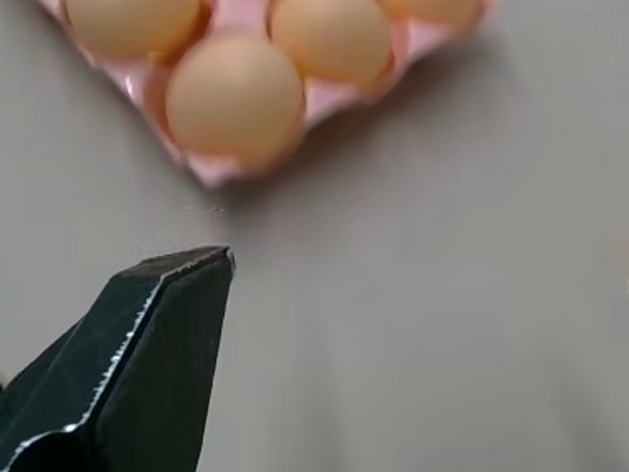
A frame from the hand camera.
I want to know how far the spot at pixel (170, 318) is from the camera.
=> I'd estimate 2.9 inches.
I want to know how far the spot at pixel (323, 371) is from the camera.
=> I'd estimate 7.2 inches.
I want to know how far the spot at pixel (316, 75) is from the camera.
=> I'd estimate 8.3 inches.
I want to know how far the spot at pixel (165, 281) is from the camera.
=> I'd estimate 3.1 inches.
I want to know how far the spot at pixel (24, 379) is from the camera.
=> I'd estimate 2.5 inches.
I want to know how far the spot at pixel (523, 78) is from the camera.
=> I'd estimate 9.6 inches.
